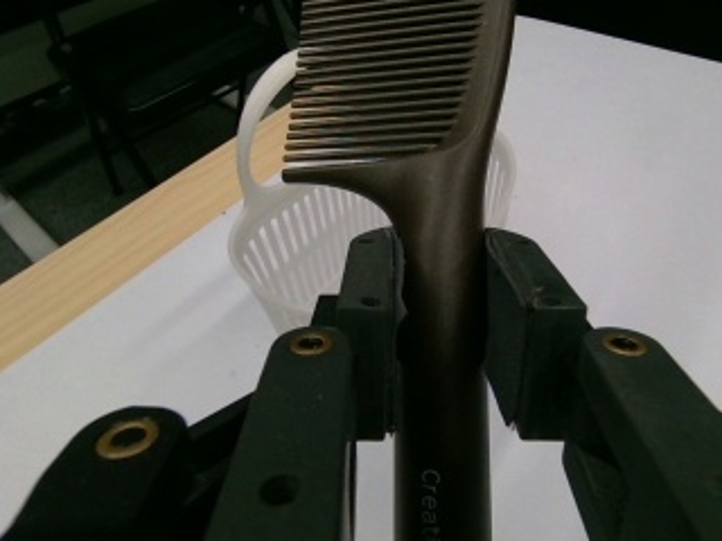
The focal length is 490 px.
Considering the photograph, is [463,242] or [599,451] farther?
[463,242]

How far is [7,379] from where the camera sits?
29.0 centimetres

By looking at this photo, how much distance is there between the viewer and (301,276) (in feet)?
0.84

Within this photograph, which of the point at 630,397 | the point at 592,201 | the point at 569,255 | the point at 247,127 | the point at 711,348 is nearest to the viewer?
the point at 630,397

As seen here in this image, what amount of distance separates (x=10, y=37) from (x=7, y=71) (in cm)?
8.1

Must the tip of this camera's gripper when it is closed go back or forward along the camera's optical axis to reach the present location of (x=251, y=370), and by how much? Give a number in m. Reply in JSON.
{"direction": "forward", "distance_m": 0.163}

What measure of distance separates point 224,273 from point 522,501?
21.9 cm

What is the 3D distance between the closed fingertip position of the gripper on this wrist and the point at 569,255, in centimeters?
21.8

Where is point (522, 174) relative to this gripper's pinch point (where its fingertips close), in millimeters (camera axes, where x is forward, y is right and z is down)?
(243, 99, -73)

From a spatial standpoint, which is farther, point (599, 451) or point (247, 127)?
point (247, 127)

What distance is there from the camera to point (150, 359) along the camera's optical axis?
0.942 feet

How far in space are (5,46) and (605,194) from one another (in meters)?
1.51

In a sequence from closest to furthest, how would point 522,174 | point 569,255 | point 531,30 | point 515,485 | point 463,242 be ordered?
point 463,242 < point 515,485 < point 569,255 < point 522,174 < point 531,30

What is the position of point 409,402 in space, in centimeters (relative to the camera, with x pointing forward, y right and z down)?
(9.0, 0.9, 2.4)

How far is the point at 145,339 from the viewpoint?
29.6 centimetres

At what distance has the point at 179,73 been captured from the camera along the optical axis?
1018 millimetres

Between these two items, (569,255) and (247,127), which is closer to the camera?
(247,127)

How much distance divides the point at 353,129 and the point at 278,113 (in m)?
0.42

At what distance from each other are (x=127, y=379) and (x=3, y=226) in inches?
55.69

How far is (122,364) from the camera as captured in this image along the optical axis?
0.942ft

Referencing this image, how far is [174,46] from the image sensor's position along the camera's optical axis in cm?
107.0

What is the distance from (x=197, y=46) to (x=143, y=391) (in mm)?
981

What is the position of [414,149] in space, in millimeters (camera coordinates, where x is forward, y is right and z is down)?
(93, 10, -23)

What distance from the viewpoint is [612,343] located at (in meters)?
0.07

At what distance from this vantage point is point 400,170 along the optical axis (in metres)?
0.09

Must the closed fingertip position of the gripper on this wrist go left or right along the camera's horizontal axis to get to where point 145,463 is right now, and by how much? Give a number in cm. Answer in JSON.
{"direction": "left", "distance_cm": 4.4}

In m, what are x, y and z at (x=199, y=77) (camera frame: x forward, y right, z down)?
(1.014, -0.321, -0.387)
